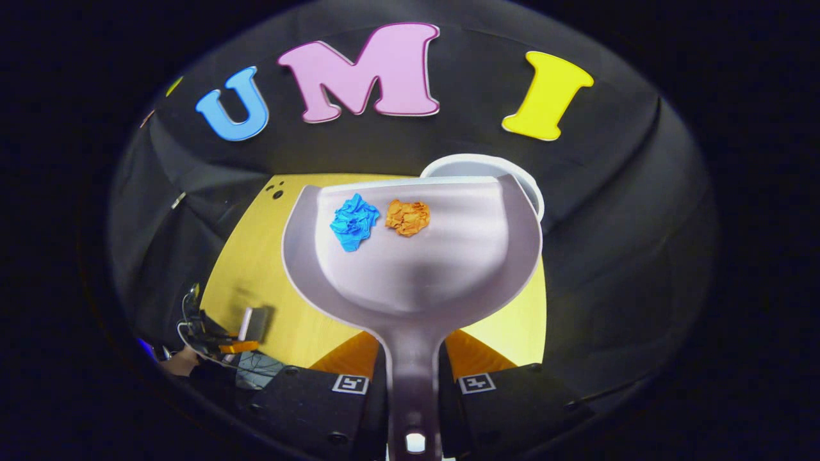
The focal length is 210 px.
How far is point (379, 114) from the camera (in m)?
0.254
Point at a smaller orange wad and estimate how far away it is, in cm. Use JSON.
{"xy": [408, 217], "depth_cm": 18.0}
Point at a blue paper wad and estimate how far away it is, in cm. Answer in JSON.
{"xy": [354, 220], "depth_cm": 18.1}
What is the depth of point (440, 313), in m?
0.141
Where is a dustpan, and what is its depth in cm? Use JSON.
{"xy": [410, 256], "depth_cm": 17.3}
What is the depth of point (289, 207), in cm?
43.4
